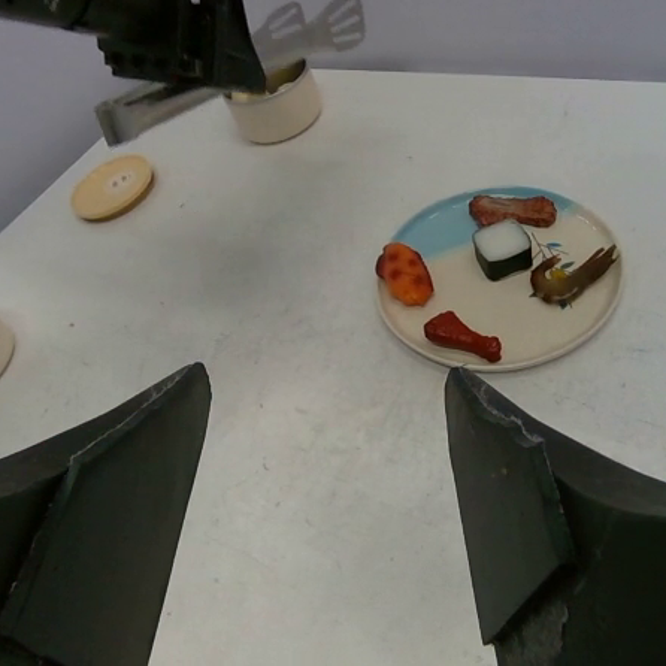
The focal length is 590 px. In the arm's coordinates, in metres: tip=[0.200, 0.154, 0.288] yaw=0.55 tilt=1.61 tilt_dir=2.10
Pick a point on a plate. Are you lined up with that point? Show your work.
Plate: at (536, 330)
Where the gripper would land if it went straight down: (461, 640)
Error right in the picture ≈ 0.087 m
Error up in the picture ≈ 0.211 m
Picture right, in the arm's axes = (cos(yaw), sin(yaw)) = (cos(0.55), sin(0.55)) = (0.853, 0.523)
Picture up, in the arm's axes = (-sin(yaw), cos(yaw)) = (-0.523, 0.853)
Move = error right × picture right + error up × picture up = 0.087 × (0.853, 0.523) + 0.211 × (-0.523, 0.853) = (-0.036, 0.225) m
New position = tip + move = (0.200, 0.154) + (-0.036, 0.225) = (0.164, 0.379) m
Distance to move = √((-0.036)² + 0.225²) = 0.228 m
Lined up (within 0.02 m)? 0.228 ≥ 0.02, so no
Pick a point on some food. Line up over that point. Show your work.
Food: at (447, 330)
Where the gripper would land if it went straight down: (461, 640)
Error right in the picture ≈ 0.019 m (measured in the arm's xy plane; from this camera angle, the point appears left of the landing spot)
Error up in the picture ≈ 0.211 m
Picture right, in the arm's axes = (cos(yaw), sin(yaw)) = (cos(0.55), sin(0.55)) = (0.853, 0.523)
Picture up, in the arm's axes = (-sin(yaw), cos(yaw)) = (-0.523, 0.853)
Move = error right × picture right + error up × picture up = 0.019 × (0.853, 0.523) + 0.211 × (-0.523, 0.853) = (-0.094, 0.190) m
New position = tip + move = (0.200, 0.154) + (-0.094, 0.190) = (0.106, 0.344) m
Distance to move = √((-0.094)² + 0.190²) = 0.212 m
Already lined up (within 0.02 m)? 0.212 ≥ 0.02, so no
